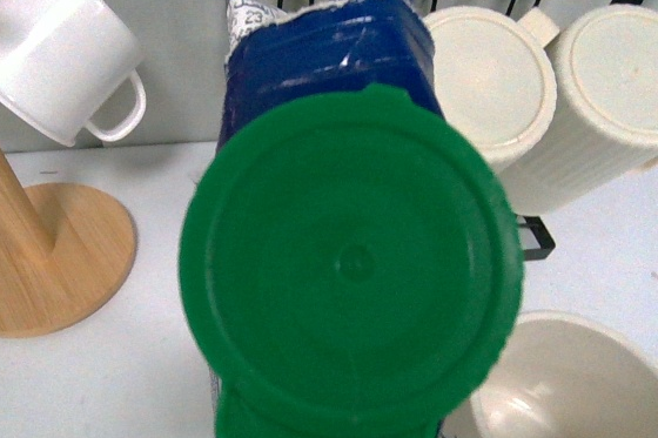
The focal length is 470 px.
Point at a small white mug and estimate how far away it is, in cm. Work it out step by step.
Position in the image: (42, 44)
Opposite edges: (12, 111), (112, 11)
Span in the image = sqrt((112 - 12)**2 + (111 - 11)**2) = 141 px
Actual span ~ 6.5 cm
Distance = focal length * actual span / span in the image = 470 * 6.5 / 141 = 21.7 cm
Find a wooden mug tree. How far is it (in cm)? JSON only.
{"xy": [40, 257], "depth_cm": 30.1}
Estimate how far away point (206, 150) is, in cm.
39.4
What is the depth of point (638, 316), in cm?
31.1
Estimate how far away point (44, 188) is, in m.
0.34
